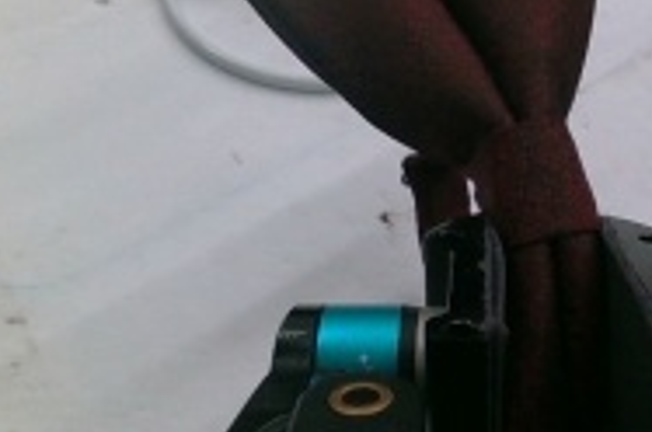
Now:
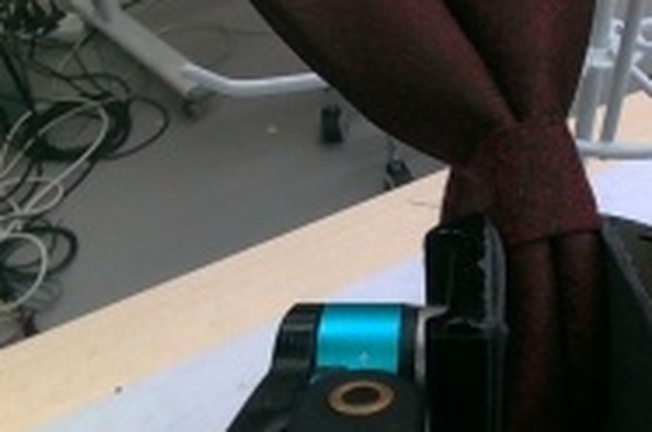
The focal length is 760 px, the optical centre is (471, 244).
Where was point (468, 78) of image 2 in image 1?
moved
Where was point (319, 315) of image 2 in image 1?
on the gripper
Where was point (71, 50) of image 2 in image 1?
out of view
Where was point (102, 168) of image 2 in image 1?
out of view
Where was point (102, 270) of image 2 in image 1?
out of view
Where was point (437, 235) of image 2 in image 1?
on the gripper
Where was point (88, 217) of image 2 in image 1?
out of view
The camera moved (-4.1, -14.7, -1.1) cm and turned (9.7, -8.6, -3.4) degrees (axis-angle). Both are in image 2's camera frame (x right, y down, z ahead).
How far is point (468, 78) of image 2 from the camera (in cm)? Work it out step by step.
Same point in image 1: it moved, so can't triangulate
Depth ≈ 11.2 cm
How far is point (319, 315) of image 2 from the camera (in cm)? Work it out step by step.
Same point in image 1: it moves with the camera, so can't triangulate
Depth ≈ 8.8 cm
